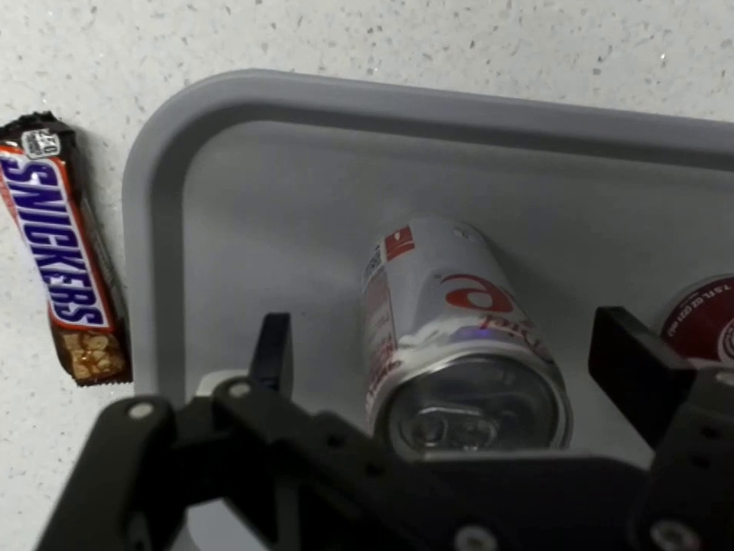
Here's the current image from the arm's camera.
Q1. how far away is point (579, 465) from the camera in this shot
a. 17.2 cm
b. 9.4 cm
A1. b.

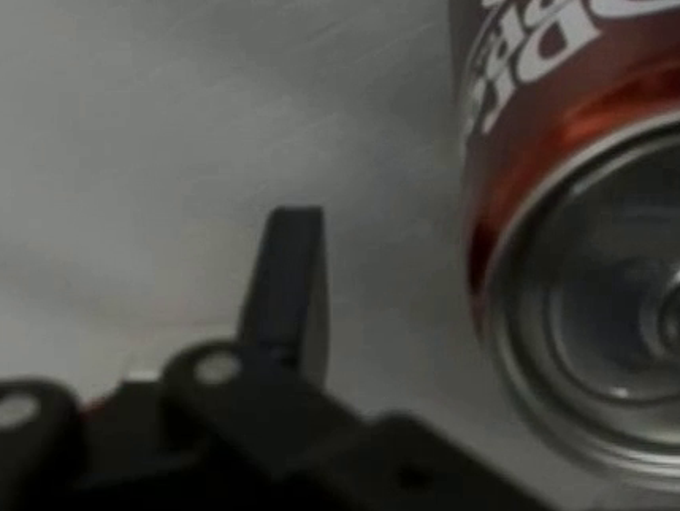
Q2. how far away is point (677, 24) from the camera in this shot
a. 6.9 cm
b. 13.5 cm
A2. b.

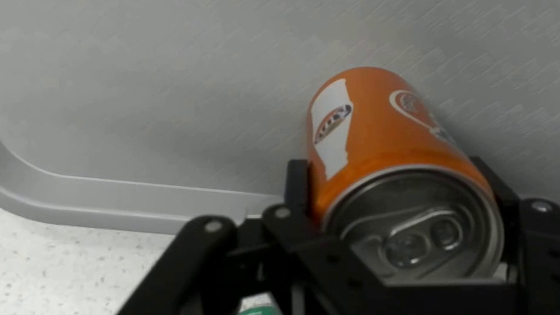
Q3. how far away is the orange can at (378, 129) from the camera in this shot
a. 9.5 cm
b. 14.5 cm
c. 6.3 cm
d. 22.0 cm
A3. b.

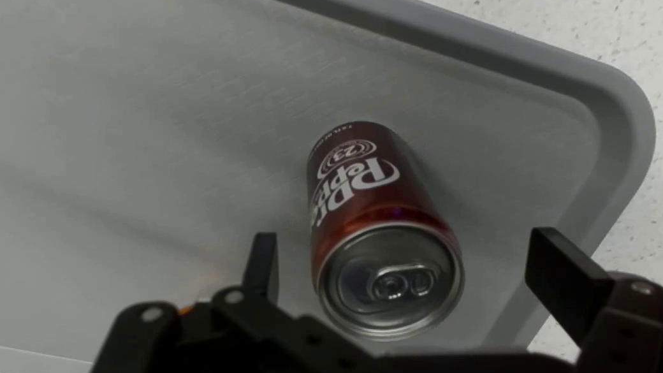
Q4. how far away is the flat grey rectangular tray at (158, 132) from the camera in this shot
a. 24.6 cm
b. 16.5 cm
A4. a.

